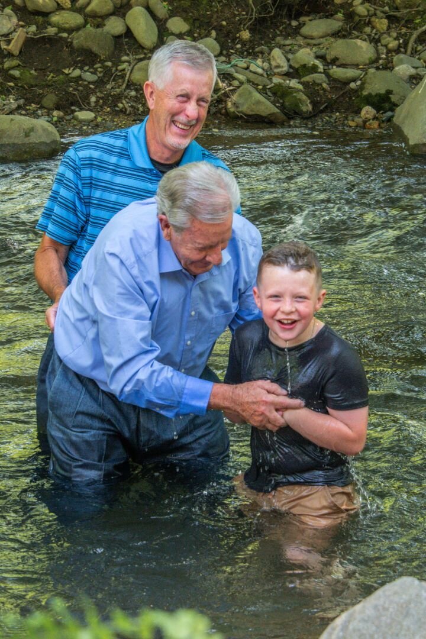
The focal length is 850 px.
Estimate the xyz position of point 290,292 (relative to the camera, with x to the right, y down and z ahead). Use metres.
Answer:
(0.29, -0.10, 3.20)

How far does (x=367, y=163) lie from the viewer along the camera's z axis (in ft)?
33.6

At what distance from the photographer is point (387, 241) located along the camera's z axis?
7945 millimetres

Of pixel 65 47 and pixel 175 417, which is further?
pixel 65 47

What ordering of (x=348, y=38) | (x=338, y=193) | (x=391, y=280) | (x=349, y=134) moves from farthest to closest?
1. (x=348, y=38)
2. (x=349, y=134)
3. (x=338, y=193)
4. (x=391, y=280)

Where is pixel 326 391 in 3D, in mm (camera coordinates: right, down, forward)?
(439, 277, 3279)

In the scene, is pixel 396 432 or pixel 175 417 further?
pixel 396 432

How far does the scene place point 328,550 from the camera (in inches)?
139

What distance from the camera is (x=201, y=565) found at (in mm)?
3502

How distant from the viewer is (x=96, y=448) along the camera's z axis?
3.78 metres

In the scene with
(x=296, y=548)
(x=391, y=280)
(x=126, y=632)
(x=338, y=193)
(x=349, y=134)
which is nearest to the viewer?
(x=126, y=632)

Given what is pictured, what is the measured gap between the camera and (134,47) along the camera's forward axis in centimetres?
1342

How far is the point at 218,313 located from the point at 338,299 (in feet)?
10.5

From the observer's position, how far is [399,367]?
5617mm

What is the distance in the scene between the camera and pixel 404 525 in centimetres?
382

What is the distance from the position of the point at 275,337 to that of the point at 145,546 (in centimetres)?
107

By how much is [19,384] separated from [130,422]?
5.90 ft

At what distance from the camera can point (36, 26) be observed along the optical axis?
523 inches

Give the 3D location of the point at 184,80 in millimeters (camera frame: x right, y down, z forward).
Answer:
(-128, -1092, 3885)

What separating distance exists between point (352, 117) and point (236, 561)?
974 centimetres

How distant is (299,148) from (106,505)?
782 centimetres

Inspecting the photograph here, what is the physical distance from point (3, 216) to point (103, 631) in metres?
7.91
